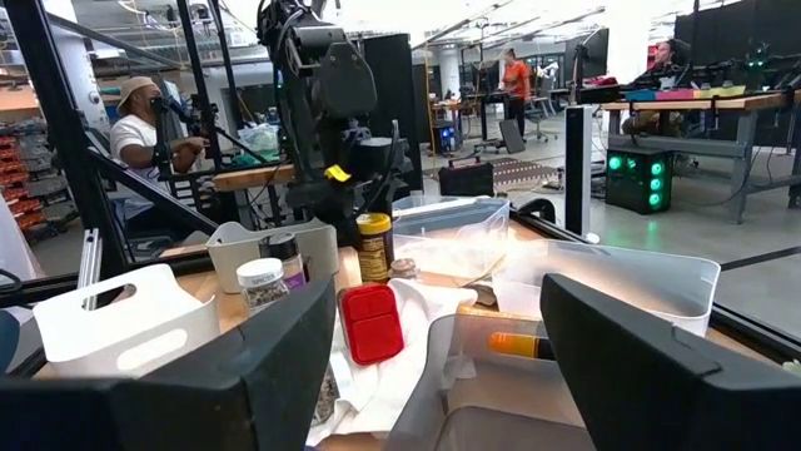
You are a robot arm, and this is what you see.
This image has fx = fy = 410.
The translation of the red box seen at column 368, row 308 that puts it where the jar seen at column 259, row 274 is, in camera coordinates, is 11.0 cm left, 2.5 cm up and 3.6 cm forward.
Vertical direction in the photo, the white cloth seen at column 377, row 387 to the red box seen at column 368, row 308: up.
